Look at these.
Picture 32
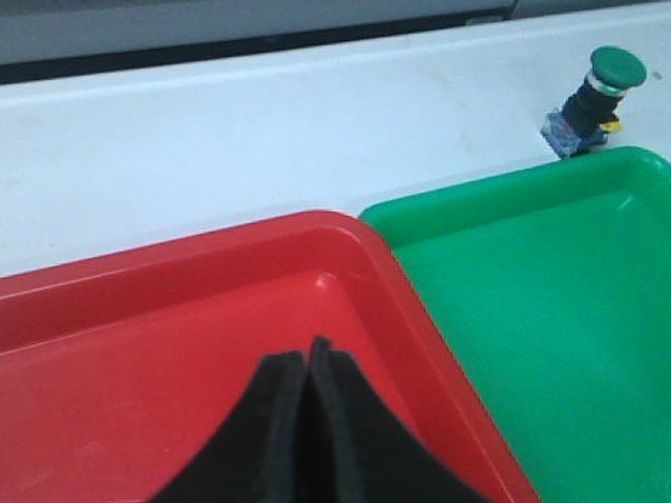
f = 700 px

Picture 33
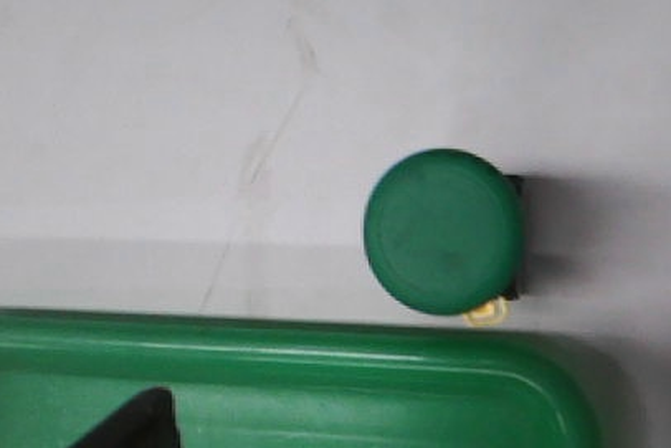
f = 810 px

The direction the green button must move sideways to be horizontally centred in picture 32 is left.
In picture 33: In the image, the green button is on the right.
